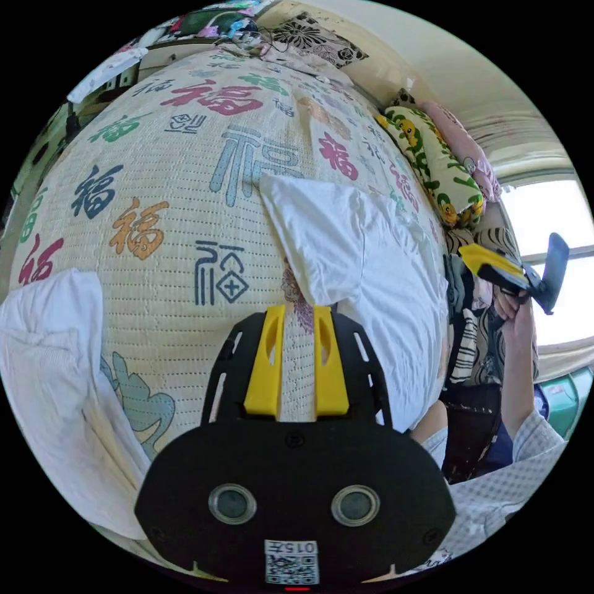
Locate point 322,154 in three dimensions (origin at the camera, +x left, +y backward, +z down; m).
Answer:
(-0.042, -0.270, -0.295)

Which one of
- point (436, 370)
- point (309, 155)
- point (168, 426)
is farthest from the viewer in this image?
point (436, 370)

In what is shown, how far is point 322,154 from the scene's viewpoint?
0.271 m

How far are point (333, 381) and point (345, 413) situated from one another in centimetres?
1.5

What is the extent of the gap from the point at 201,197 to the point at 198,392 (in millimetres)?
206

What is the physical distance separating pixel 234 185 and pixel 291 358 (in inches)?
8.86

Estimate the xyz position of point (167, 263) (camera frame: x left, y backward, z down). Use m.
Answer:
(0.128, -0.135, -0.037)

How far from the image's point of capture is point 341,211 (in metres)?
0.254

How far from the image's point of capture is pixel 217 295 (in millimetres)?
161

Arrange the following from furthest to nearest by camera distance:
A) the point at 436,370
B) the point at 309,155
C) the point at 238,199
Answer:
the point at 436,370, the point at 309,155, the point at 238,199

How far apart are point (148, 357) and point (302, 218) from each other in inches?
9.47

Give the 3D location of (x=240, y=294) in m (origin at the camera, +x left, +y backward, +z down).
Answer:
(0.063, -0.175, -0.009)

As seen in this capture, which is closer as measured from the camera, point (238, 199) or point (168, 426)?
point (168, 426)

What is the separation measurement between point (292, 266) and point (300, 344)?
0.319 feet

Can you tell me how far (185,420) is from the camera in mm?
128

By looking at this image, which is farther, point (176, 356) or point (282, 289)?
point (282, 289)

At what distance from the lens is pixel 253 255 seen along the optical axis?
186mm

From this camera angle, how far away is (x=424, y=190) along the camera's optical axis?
822 millimetres

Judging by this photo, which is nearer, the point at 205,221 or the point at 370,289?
the point at 205,221

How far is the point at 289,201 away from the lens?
0.694 feet

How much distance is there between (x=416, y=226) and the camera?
16.51 inches

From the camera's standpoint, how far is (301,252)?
0.688ft

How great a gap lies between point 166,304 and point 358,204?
0.326m
